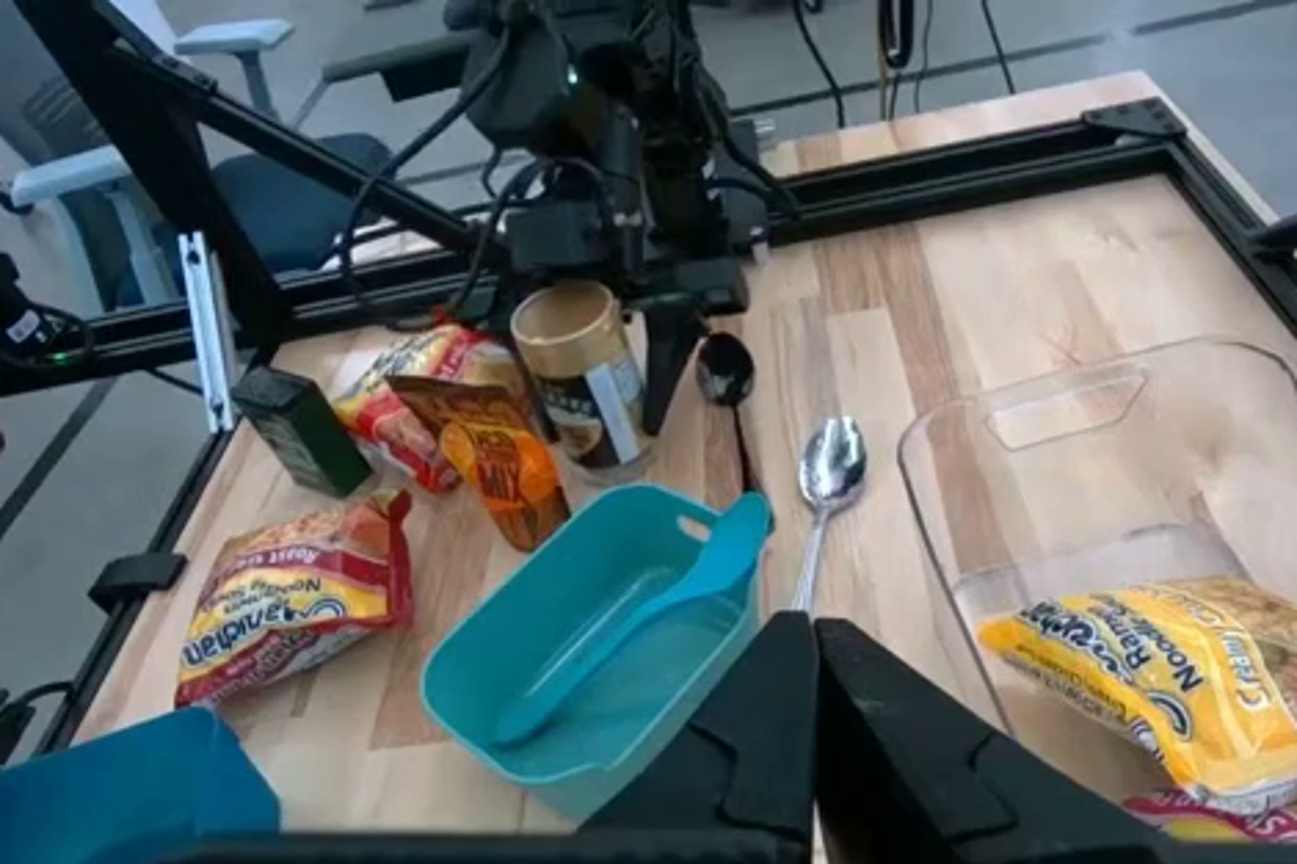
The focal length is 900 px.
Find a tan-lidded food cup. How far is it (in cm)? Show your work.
Pixel: (569, 329)
Edge pixels: (542, 398), (635, 363)
Size in pixels = √((635 − 542)² + (398 − 363)²) = 99 px
Physical size ≈ 5.7 cm
Distance from the camera = focal length × physical size / size in pixels = 900 × 5.7 / 99 = 51.8 cm
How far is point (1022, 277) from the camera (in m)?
0.621
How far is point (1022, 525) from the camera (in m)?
0.471
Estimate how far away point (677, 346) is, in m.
0.535
